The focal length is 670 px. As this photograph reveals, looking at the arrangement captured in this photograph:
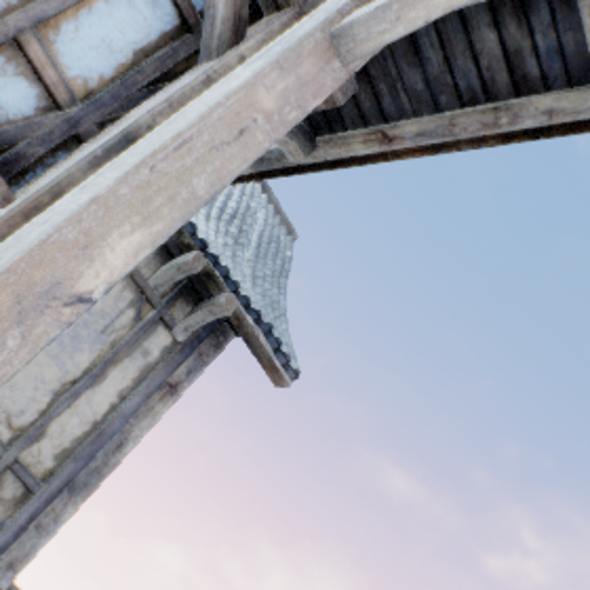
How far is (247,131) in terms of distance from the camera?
247 cm

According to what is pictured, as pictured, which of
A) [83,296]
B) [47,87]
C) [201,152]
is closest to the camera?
[83,296]

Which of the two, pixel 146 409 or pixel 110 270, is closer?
pixel 110 270

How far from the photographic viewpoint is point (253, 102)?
2.49 metres

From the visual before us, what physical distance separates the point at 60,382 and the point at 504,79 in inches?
159

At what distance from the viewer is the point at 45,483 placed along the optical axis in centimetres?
531

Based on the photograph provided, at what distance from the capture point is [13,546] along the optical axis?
204 inches

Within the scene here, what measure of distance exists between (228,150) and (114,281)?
0.66 metres

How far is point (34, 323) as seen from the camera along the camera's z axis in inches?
74.5

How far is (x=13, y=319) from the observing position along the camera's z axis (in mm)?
1849

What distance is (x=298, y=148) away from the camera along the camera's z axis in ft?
13.9

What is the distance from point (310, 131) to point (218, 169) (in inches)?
82.6

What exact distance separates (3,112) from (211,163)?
108cm

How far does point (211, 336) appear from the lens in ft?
21.6

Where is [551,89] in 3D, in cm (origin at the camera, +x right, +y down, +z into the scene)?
(123, -100, 331)

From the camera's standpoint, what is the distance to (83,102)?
10.0ft

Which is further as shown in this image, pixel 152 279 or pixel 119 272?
pixel 152 279

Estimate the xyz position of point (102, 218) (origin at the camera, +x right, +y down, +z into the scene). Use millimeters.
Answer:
(-596, -237, 2042)

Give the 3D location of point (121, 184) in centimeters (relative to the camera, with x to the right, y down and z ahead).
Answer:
(-55, -35, 209)

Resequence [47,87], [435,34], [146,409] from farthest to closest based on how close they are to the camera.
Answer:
[146,409], [435,34], [47,87]

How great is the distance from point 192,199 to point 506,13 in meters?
1.89

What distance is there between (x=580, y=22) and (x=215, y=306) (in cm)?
395

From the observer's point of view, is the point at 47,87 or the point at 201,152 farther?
the point at 47,87
